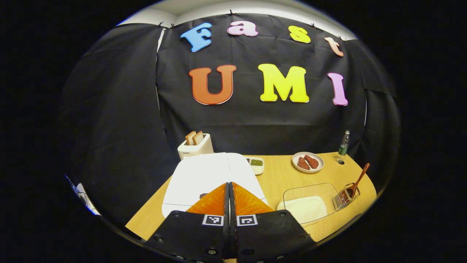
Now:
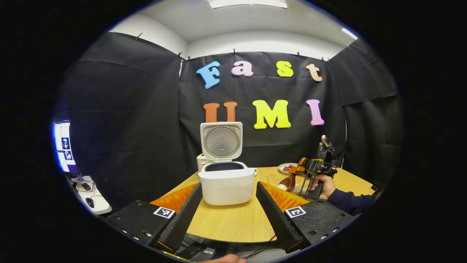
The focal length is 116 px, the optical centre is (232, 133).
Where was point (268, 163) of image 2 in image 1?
[279, 149]
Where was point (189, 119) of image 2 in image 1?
[170, 92]
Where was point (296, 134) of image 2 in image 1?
[315, 113]
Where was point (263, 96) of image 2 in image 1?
[273, 60]
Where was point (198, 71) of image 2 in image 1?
[183, 35]
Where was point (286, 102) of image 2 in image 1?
[303, 70]
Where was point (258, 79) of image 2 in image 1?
[266, 40]
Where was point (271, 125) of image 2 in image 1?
[284, 98]
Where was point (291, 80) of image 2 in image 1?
[308, 47]
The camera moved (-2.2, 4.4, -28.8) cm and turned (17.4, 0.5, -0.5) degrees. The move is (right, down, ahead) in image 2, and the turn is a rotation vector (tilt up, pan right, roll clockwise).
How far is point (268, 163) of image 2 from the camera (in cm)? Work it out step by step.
In image 1: (279, 149)
Lens distortion: too large to triangulate
Estimated depth ≈ 102.8 cm
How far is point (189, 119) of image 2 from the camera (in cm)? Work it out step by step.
In image 1: (170, 92)
Lens distortion: too large to triangulate
Estimated depth ≈ 106.6 cm
